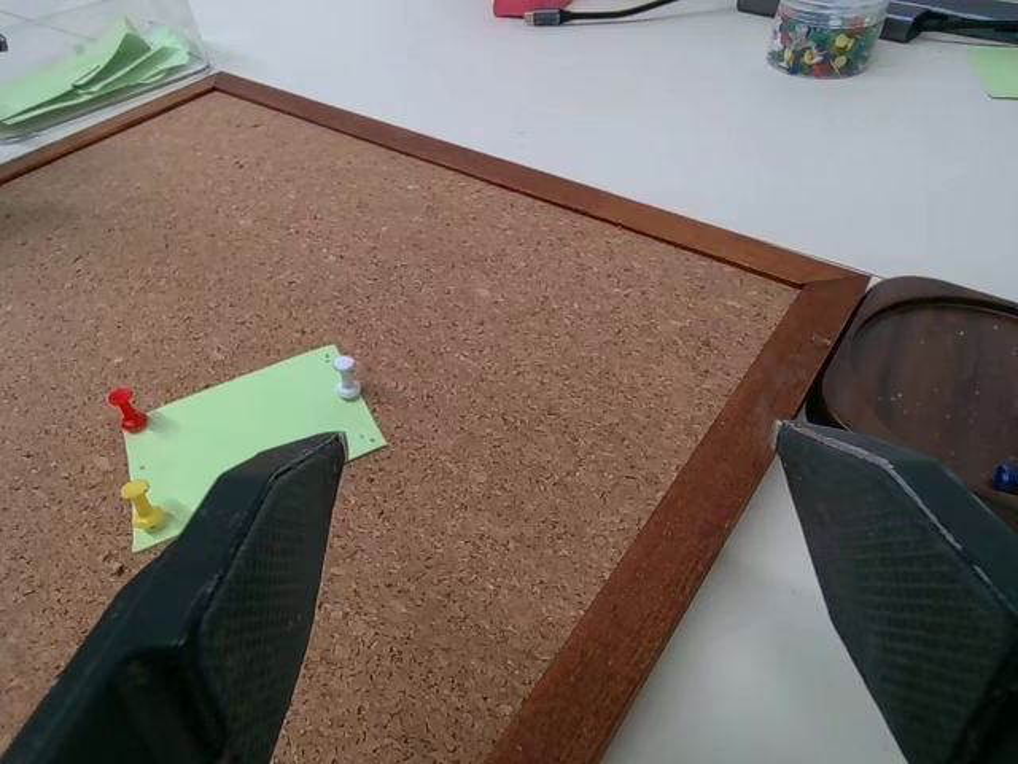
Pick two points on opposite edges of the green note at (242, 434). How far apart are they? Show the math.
Real size ≈ 7.2 cm
Endpoints: (130, 481), (360, 387)
Size in pixels = sqrt((360 - 130)^2 + (481 - 387)^2) = 248 px
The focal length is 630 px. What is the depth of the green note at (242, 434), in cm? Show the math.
Distance = focal length * real size / size in pixels = 630 * 7.2 / 248 = 18.3 cm
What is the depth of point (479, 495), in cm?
17.2
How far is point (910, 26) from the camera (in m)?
0.387
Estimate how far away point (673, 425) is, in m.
0.186
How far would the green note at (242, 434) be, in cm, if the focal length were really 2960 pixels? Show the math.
Distance = focal length * real size / size in pixels = 2960 * 7.2 / 248 = 85.9 cm
